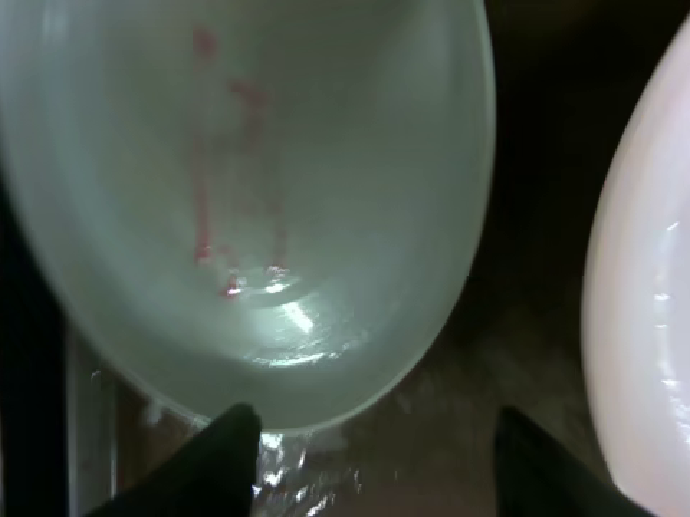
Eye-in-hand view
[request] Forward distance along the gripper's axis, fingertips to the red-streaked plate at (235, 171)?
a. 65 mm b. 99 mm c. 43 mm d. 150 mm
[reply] b
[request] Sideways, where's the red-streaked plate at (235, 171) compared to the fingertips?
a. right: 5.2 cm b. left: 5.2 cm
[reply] b
